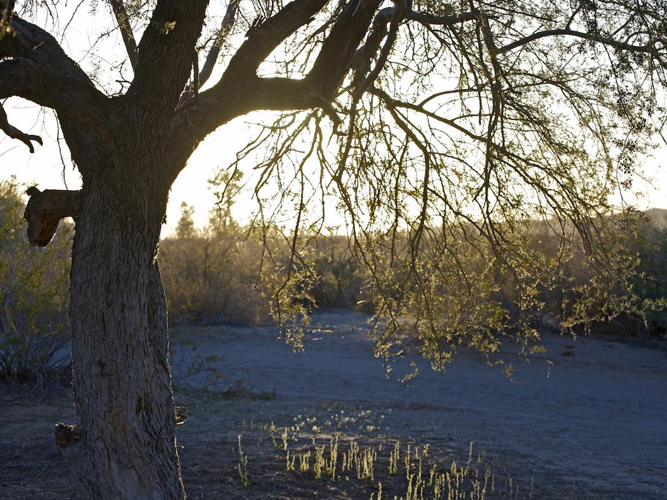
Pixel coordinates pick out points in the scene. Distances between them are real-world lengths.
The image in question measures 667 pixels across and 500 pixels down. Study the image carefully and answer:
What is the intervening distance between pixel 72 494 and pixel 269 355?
10028 mm

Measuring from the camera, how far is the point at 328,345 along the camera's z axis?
17.5m

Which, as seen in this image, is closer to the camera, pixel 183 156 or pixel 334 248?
pixel 183 156

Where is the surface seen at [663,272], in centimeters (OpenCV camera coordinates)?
(620, 42, 1533)

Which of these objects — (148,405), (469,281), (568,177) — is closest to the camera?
(148,405)

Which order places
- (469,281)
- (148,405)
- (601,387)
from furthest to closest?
1. (601,387)
2. (469,281)
3. (148,405)

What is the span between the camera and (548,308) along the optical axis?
16506 millimetres

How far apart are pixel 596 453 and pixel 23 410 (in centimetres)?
662

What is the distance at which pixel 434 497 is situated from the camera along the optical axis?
6.49m

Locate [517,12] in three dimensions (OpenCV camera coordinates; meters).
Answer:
(1.46, -1.87, 6.44)

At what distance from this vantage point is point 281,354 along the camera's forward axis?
16.4m

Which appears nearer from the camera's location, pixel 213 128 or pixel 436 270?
pixel 213 128

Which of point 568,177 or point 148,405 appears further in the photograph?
point 568,177

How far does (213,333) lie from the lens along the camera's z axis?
1838 cm

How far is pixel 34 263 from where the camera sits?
11120 mm

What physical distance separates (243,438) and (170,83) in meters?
4.97

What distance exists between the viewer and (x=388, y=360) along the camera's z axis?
15.8 m

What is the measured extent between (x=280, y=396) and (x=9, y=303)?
157 inches

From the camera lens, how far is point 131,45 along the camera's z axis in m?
5.93

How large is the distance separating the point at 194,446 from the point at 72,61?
176 inches

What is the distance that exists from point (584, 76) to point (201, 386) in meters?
8.03

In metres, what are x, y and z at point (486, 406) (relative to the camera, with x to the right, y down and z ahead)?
(2.25, 2.30, 11.98)

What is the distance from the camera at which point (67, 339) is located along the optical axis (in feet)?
36.4
